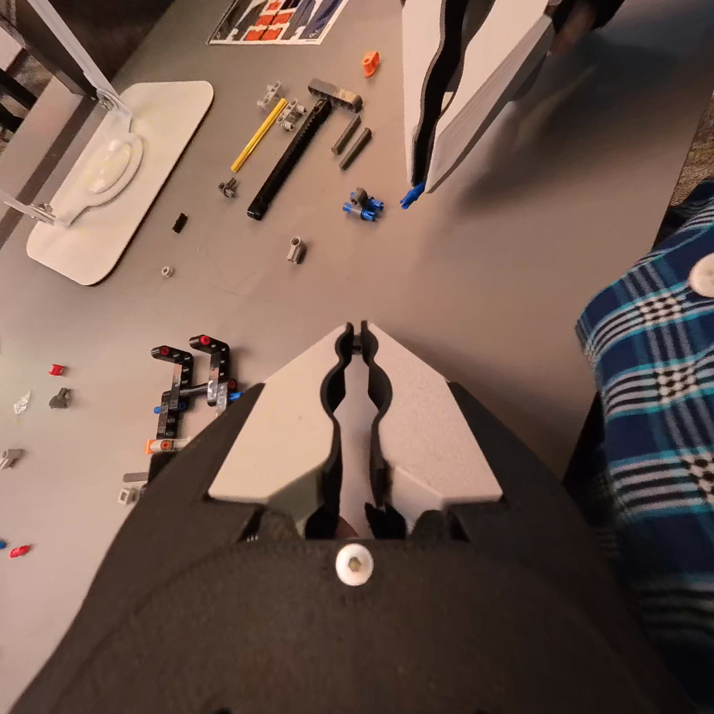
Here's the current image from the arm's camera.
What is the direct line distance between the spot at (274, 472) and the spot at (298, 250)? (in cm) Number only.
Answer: 15.6
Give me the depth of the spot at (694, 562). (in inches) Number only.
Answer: 2.2
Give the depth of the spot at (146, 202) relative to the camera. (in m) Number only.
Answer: 0.268
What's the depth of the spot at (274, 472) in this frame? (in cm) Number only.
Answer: 6.8
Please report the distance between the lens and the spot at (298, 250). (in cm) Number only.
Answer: 19.1
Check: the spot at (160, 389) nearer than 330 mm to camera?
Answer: Yes
